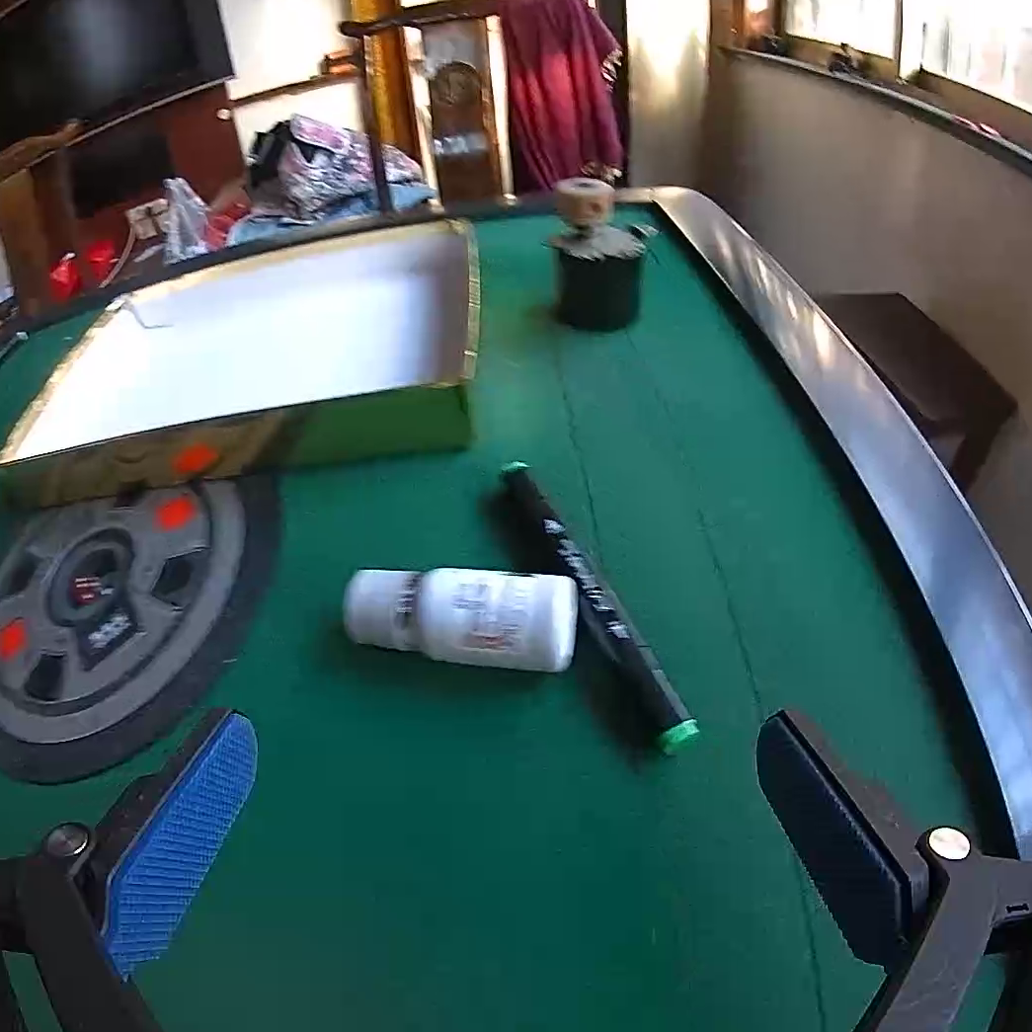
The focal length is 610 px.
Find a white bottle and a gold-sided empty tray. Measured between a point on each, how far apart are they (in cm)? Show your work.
White bottle: at (461, 621), depth ~ 20.3 cm
Gold-sided empty tray: at (240, 445), depth ~ 29.3 cm
Offset in the image plane ~ 14.5 cm
Depth offset = 29.3 - 20.3 = 9.0 cm
Straight-line distance = sqrt(offset in the image plane**2 + depth offset**2) = sqrt(14.5**2 + 9.0**2) = 17.1 cm
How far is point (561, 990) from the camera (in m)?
0.146
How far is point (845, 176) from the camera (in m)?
1.026
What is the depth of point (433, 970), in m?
0.153
